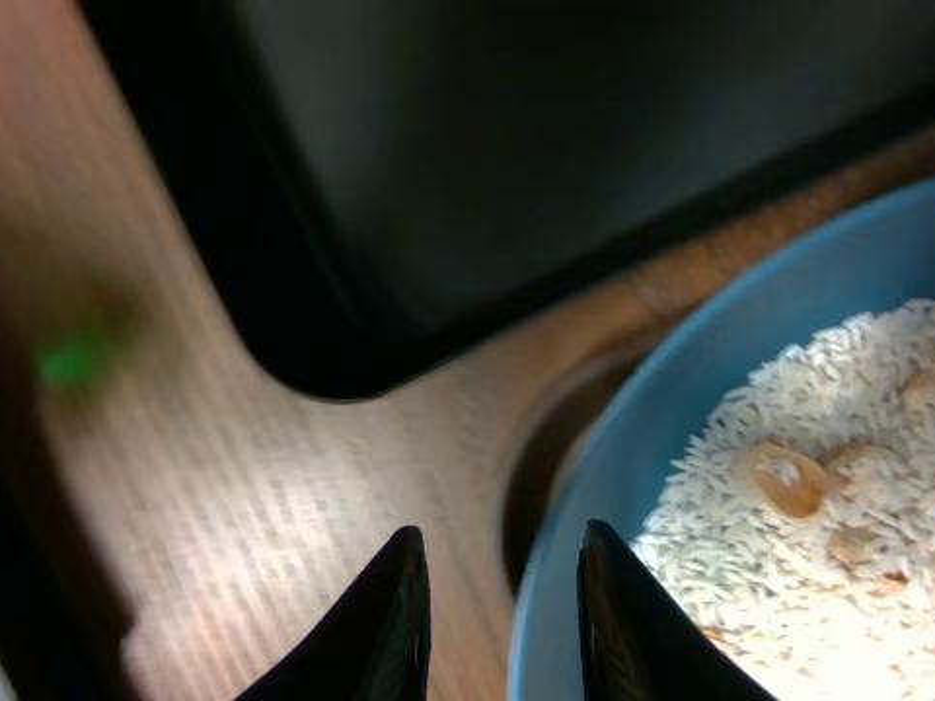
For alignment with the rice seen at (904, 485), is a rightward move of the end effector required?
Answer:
Yes
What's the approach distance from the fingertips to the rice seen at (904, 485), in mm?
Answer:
46
